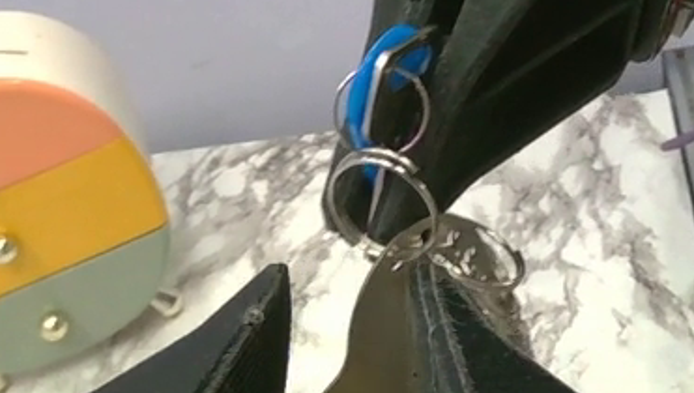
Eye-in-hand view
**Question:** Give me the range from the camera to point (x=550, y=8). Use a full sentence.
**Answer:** In camera coordinates, point (x=550, y=8) has a depth of 16.6 centimetres.

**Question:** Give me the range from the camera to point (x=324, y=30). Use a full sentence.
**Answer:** In camera coordinates, point (x=324, y=30) has a depth of 84.3 centimetres.

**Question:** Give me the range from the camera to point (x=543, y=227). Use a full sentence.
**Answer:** In camera coordinates, point (x=543, y=227) has a depth of 64.6 centimetres.

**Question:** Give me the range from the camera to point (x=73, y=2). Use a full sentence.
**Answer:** In camera coordinates, point (x=73, y=2) has a depth of 88.2 centimetres.

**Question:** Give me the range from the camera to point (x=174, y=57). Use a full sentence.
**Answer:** In camera coordinates, point (x=174, y=57) has a depth of 90.0 centimetres.

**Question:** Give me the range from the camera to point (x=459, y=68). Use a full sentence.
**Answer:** In camera coordinates, point (x=459, y=68) has a depth of 15.2 centimetres.

